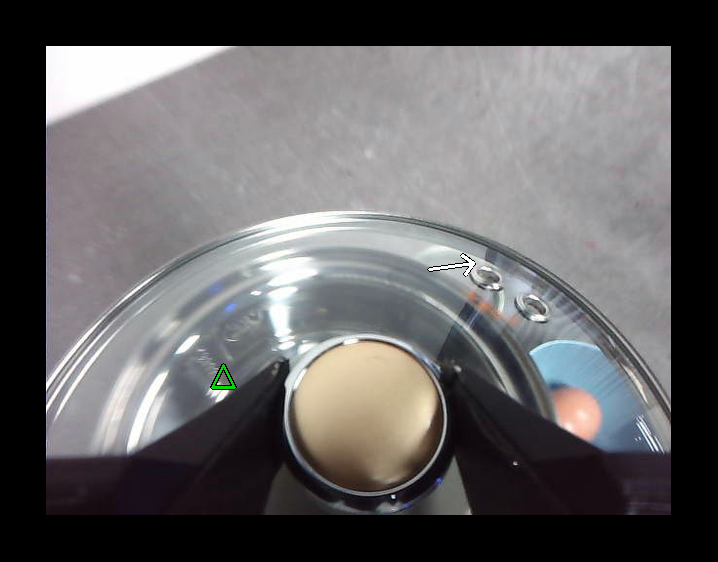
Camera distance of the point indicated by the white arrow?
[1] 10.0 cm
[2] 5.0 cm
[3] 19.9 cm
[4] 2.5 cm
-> 3
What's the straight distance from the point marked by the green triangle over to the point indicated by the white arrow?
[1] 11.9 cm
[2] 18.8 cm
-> 1
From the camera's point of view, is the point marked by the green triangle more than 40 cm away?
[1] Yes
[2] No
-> 2
